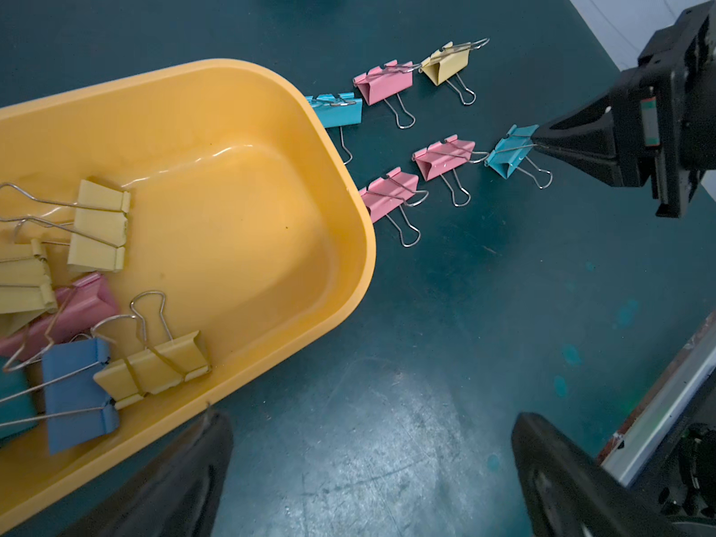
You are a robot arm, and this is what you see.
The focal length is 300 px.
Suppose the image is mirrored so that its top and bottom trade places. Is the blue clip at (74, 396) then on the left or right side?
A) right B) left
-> B
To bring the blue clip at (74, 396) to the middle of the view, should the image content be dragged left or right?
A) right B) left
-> A
